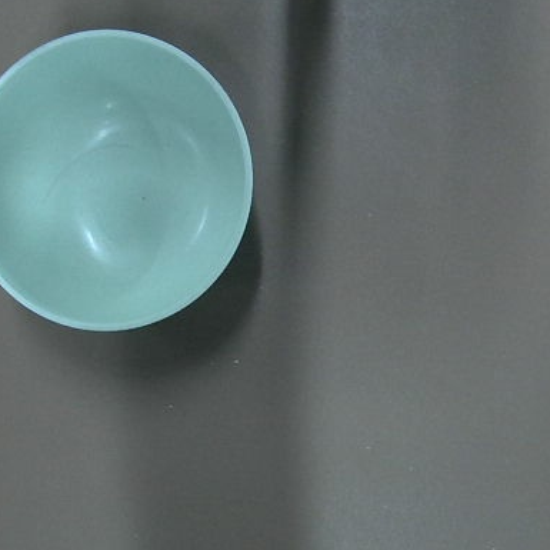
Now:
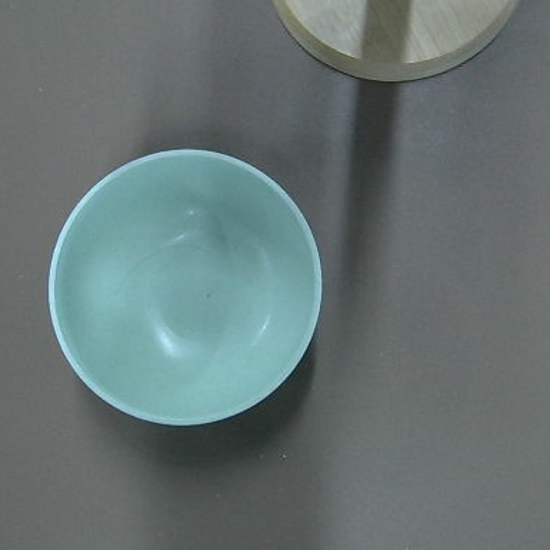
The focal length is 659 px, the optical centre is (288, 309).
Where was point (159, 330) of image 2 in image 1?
[94, 239]
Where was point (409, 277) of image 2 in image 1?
[356, 163]
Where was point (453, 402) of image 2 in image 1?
[409, 292]
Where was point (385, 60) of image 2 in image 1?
out of view
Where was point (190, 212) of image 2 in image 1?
[115, 106]
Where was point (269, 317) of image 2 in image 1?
[208, 215]
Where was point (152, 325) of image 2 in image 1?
[85, 233]
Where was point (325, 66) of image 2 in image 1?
out of view
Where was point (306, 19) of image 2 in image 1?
out of view
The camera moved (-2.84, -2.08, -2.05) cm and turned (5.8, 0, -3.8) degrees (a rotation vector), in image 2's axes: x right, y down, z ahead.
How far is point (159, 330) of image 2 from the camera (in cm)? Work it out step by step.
Match in image 1: (94, 239)
Lens distortion: small
Without the rotation = (94, 239) rotated by (-5.8, 0, 3.8) degrees = (98, 293)
Parallax in x = 98 − 159 = -61 px
Pixels from centre = 98 − 288 = -190 px
Depth = (focal length × move right − pixels from centre × move ahead) / parallax = (659 × (-2.84) − (-190) × (-2.05)) / (-61) = (-1871.56 − 389.5) / (-61) = -2261.06 / (-61) = 37.1 cm
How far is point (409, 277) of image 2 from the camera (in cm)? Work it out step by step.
Match in image 1: (356, 163)
Lens distortion: small
Without the rotation = (356, 163) rotated by (-5.8, 0, 3.8) degrees = (362, 236)
Parallax in x = 362 − 409 = -47 px
Pixels from centre = 362 − 288 = 74 px
Depth = (focal length × move right − pixels from centre × move ahead) / parallax = (659 × (-2.84) − 74 × (-2.05)) / (-47) = (-1871.56 − (-151.7)) / (-47) = -1719.86 / (-47) = 36.6 cm
